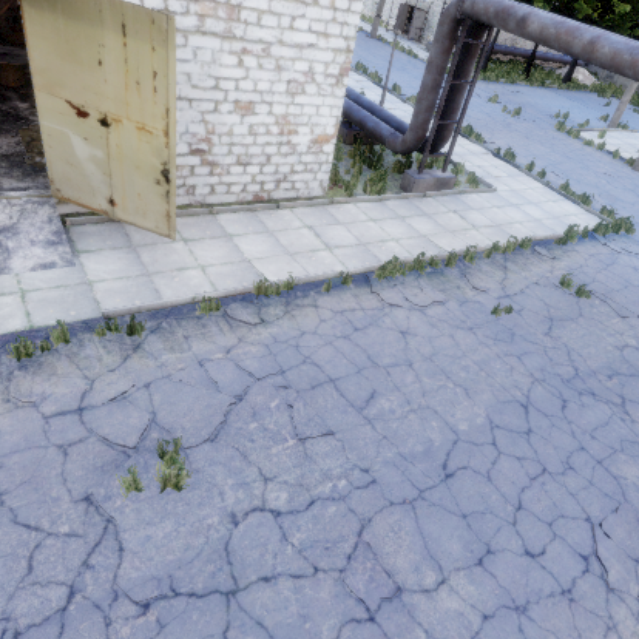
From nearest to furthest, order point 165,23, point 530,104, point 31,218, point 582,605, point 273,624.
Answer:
1. point 273,624
2. point 582,605
3. point 165,23
4. point 31,218
5. point 530,104

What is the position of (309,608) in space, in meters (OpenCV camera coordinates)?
(-0.08, 3.18, 5.45)

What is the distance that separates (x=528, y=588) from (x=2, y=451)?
264 inches

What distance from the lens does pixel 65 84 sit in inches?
348

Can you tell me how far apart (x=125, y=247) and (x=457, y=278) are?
727 centimetres

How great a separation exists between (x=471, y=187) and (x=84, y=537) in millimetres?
14611

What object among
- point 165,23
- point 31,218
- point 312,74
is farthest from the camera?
point 312,74

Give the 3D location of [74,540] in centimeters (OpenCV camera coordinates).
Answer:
(-265, 243, 569)

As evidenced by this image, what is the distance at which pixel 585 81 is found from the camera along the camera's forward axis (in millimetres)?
42175

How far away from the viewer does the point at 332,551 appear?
5981mm

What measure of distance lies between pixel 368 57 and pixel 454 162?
54.7 ft

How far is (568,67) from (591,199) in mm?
33803

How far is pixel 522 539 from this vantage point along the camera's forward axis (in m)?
6.46

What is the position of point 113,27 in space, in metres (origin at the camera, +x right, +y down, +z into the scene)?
(-3.14, -4.53, 7.99)

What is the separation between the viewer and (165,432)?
6956 millimetres

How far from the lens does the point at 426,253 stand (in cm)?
1224

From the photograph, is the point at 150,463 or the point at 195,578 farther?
the point at 150,463

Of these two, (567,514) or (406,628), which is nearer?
(406,628)

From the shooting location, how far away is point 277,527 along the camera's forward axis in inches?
241

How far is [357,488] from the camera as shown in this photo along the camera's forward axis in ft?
22.0

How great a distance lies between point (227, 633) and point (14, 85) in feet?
50.6

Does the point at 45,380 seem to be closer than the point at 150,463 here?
No

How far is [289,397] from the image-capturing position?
7.75 metres
